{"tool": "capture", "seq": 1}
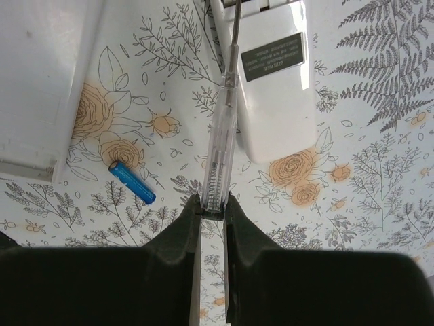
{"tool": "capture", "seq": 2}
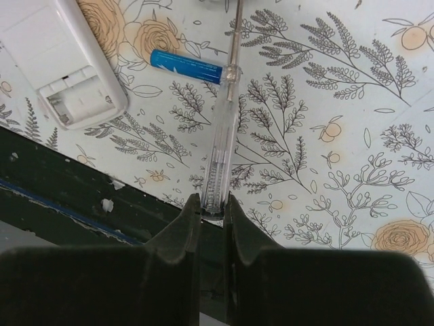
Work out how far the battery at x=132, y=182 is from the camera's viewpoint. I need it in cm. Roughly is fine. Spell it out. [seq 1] Nineteen centimetres
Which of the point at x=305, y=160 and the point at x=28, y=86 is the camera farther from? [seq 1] The point at x=305, y=160
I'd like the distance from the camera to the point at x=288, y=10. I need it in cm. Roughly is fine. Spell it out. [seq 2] Fourteen centimetres
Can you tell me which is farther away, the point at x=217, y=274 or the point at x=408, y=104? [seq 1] The point at x=217, y=274
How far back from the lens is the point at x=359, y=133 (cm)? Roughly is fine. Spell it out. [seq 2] Sixteen centimetres
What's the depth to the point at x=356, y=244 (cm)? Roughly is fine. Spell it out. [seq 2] Twenty-one centimetres
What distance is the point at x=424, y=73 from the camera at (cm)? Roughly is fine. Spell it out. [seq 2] Fourteen centimetres
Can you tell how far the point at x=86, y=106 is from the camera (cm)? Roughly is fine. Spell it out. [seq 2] Nineteen centimetres
